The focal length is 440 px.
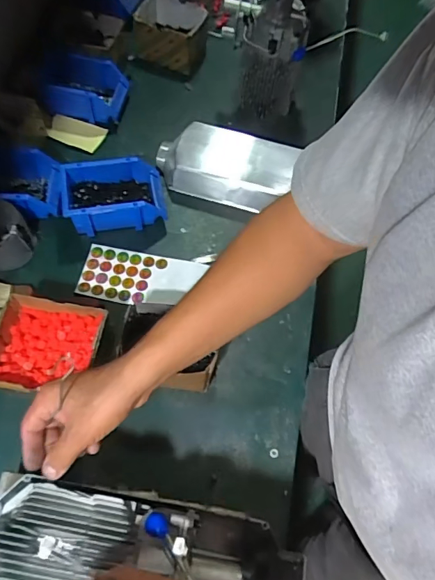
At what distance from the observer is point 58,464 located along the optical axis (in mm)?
425

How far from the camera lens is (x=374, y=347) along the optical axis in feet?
0.932

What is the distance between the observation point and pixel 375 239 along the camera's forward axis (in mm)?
313

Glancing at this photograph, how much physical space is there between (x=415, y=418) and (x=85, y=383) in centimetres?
29.5

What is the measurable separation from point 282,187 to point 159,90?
41.9 cm

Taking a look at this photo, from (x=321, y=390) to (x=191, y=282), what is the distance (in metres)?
0.317

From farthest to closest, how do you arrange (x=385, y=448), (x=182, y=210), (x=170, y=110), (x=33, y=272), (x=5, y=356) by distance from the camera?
(x=170, y=110) > (x=182, y=210) > (x=33, y=272) > (x=5, y=356) > (x=385, y=448)

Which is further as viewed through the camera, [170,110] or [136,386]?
[170,110]

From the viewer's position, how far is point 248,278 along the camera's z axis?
1.402ft

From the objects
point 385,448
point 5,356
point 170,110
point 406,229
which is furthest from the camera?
point 170,110

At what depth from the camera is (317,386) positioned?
62.2 cm

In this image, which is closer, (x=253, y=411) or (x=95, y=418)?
(x=95, y=418)

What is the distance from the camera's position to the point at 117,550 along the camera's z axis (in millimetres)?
468

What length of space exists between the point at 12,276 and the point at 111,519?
488 mm

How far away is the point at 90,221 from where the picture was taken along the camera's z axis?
0.827m

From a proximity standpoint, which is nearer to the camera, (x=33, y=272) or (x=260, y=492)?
(x=260, y=492)

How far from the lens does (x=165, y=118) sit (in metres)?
1.041

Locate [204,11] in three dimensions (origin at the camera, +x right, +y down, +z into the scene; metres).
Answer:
(-0.032, -0.670, 1.066)

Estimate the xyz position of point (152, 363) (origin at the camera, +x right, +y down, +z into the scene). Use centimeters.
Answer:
(-6.2, 6.9, 42.2)

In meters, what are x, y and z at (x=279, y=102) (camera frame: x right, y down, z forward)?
(0.134, -0.406, 0.957)

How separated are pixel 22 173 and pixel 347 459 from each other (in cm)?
79.4

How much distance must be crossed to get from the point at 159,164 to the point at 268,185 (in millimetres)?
236

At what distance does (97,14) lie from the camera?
1.011 meters
